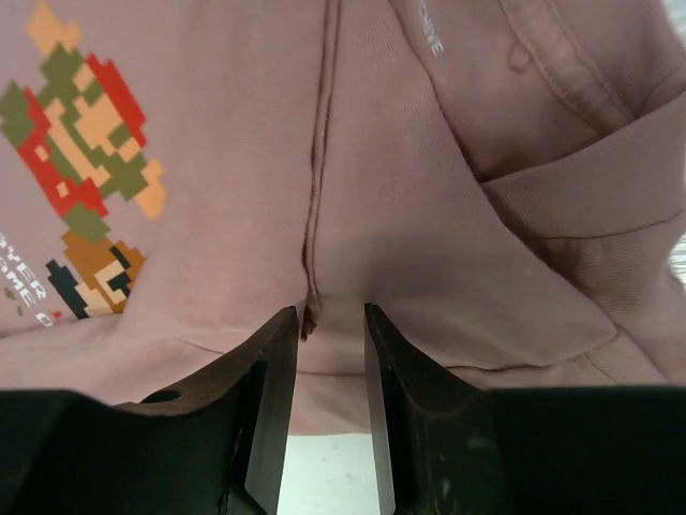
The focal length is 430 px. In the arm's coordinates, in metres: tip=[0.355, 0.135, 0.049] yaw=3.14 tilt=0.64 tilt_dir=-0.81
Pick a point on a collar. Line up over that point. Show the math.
Collar: at (557, 75)
Spot straight below the gripper: (347, 298)
Gap right in the picture: about 0.060 m
Gap up in the picture: about 0.077 m
Picture right, in the arm's axes = (cos(yaw), sin(yaw)) = (cos(3.14), sin(3.14)) = (-1.000, 0.002)
Picture up, in the arm's axes = (-sin(yaw), cos(yaw)) = (-0.002, -1.000)
Move = gap right * picture right + gap up * picture up = 0.060 * (-1.000, 0.002) + 0.077 * (-0.002, -1.000) = (-0.060, -0.077) m
New position = tip + move = (0.355, 0.135) + (-0.060, -0.077) = (0.295, 0.058) m
Distance to move = sqrt((-0.060)^2 + (-0.077)^2) = 0.098 m
Already lined up (within 0.02 m)? 0.098 >= 0.02, so no
